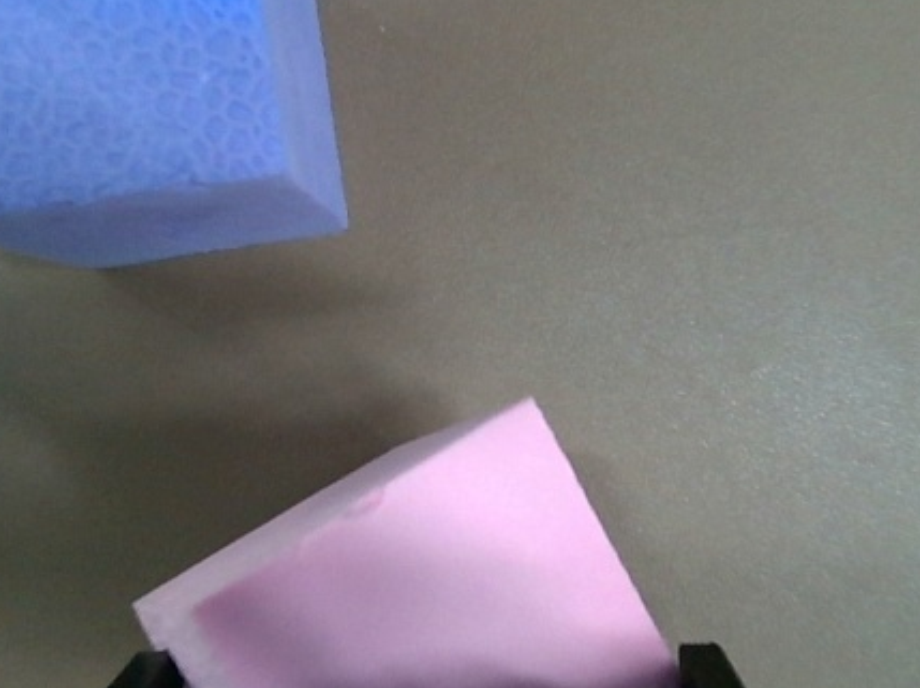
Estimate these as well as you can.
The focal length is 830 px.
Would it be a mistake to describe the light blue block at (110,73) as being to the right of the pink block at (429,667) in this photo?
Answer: yes
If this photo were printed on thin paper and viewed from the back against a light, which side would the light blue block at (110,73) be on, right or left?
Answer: right
